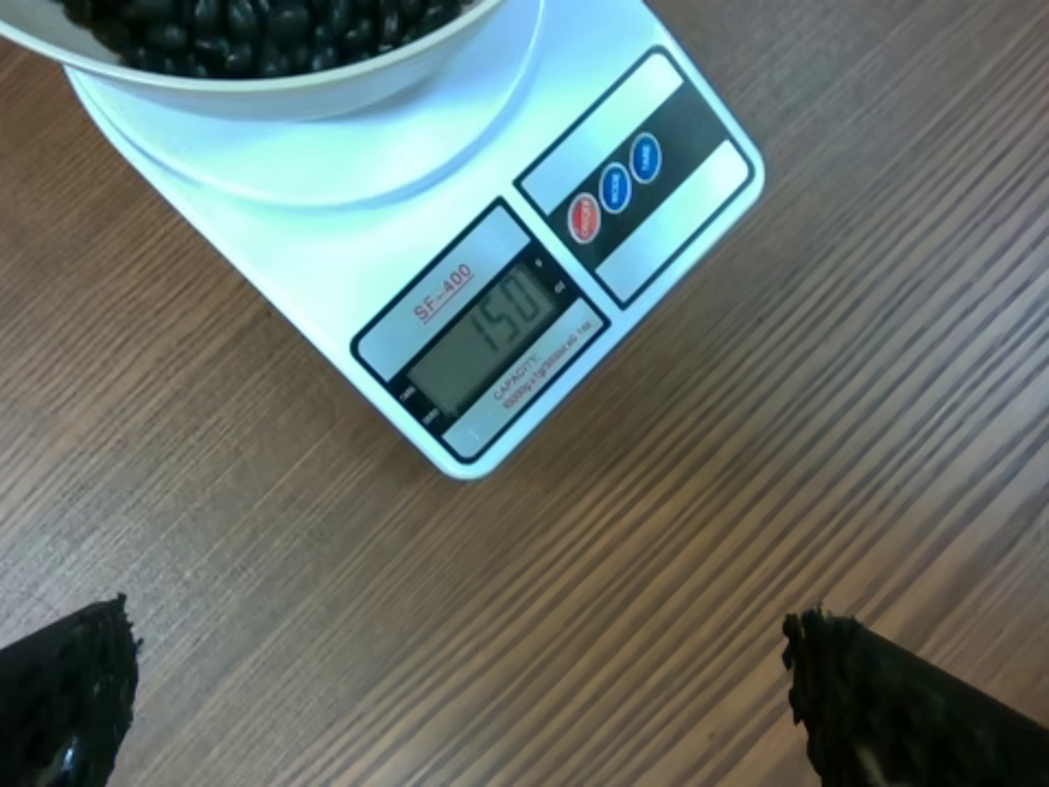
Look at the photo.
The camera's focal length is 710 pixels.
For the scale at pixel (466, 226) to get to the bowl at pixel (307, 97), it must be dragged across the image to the left.
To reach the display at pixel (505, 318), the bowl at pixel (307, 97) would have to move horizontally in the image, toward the right.
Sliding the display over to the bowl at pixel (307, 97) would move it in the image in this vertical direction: up.
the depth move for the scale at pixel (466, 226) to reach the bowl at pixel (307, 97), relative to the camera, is closer
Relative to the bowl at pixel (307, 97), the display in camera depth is farther.
